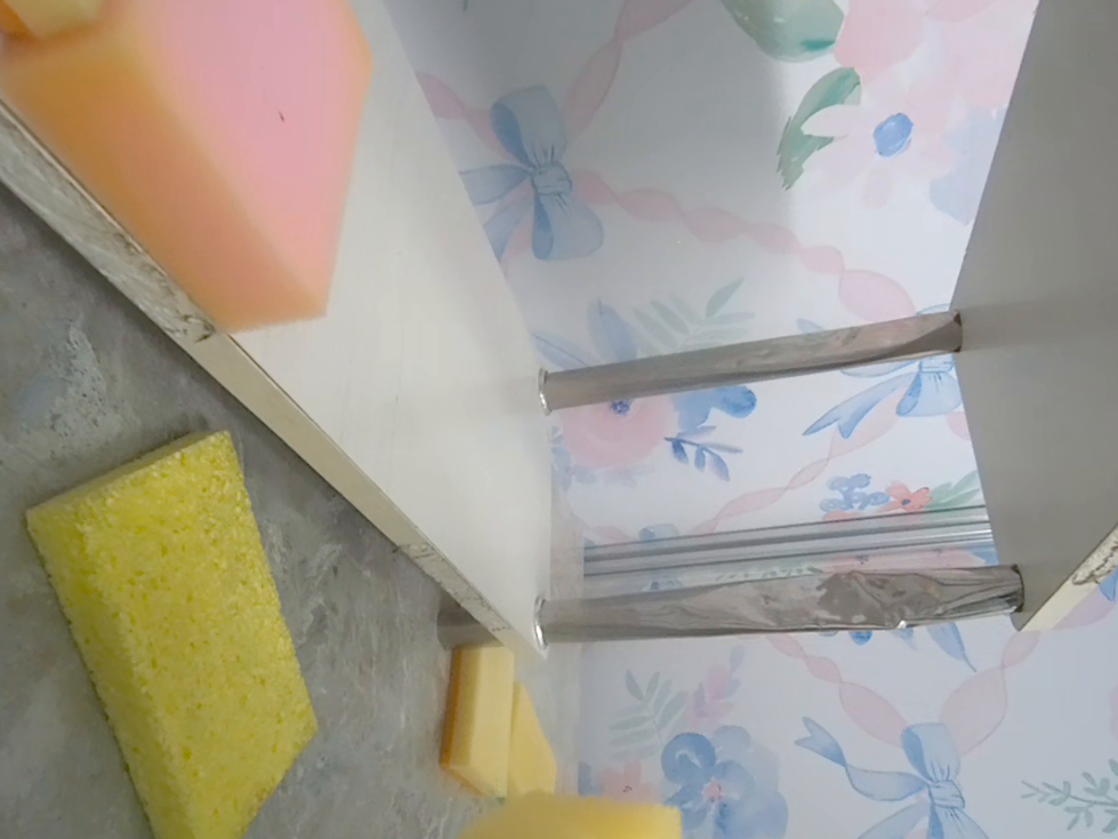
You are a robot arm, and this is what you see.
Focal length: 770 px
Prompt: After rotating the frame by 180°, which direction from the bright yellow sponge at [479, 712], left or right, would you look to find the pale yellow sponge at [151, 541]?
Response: Right

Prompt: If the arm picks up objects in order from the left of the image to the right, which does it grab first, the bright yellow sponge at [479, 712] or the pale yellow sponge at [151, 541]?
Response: The pale yellow sponge

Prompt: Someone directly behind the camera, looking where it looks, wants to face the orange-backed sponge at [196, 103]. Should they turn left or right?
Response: Left

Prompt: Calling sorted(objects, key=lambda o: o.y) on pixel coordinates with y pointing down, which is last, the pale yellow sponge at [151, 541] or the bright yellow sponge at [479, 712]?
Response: The bright yellow sponge

